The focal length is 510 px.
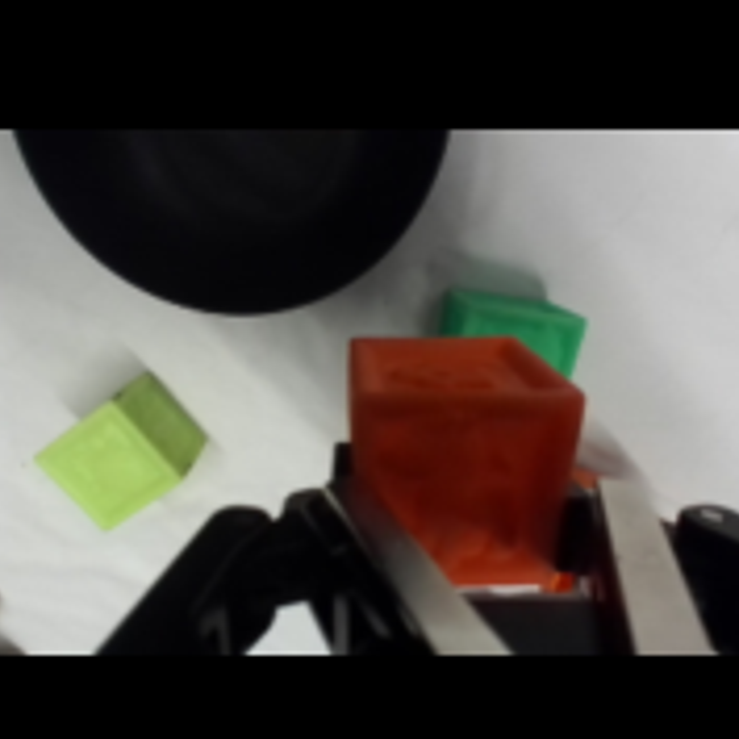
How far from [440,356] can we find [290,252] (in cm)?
14.0

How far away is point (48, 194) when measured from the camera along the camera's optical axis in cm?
20.5

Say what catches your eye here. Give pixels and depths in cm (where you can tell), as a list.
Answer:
- lime cube [123,448]: 24.7 cm
- red cube [465,448]: 11.8 cm
- green cube [515,327]
- black bowl [231,215]: 26.6 cm

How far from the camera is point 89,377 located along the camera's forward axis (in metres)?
0.288

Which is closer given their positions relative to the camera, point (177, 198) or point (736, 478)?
point (177, 198)

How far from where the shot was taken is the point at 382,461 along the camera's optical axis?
0.117m

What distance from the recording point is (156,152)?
0.257 meters

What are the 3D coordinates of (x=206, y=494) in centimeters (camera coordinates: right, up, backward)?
(-10.3, -7.9, -30.9)

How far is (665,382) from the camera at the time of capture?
0.301 metres

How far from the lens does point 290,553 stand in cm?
10.1

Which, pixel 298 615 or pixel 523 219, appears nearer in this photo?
pixel 523 219

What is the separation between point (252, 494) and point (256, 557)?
22.2cm

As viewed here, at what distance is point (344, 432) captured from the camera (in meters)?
0.302

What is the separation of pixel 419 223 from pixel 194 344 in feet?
0.467

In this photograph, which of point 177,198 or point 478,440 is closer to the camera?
point 478,440

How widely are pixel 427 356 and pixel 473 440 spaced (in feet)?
0.105

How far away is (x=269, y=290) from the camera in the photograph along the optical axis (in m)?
0.229

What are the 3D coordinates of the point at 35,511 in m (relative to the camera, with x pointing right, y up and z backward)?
(-0.215, -0.091, -0.308)
